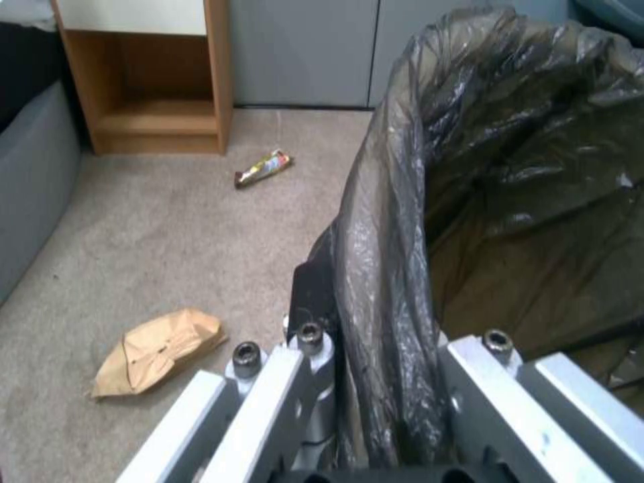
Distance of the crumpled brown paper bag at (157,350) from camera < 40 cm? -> No.
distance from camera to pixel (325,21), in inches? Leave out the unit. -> 44.8
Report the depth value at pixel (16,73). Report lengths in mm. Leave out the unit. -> 681
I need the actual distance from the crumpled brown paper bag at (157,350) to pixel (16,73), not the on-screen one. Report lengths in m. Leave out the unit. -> 0.569
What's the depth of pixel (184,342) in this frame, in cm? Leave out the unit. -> 54.1
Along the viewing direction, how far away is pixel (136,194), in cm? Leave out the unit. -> 85.6
